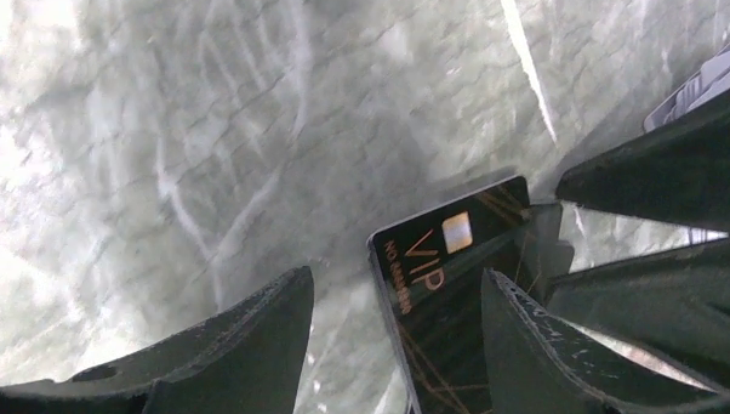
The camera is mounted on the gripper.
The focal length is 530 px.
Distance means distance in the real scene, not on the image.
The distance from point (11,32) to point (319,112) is 2.7 inches.
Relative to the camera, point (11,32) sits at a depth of 4.6 inches.
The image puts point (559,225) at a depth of 7.1 inches.
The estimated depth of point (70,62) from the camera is 4.8 inches.
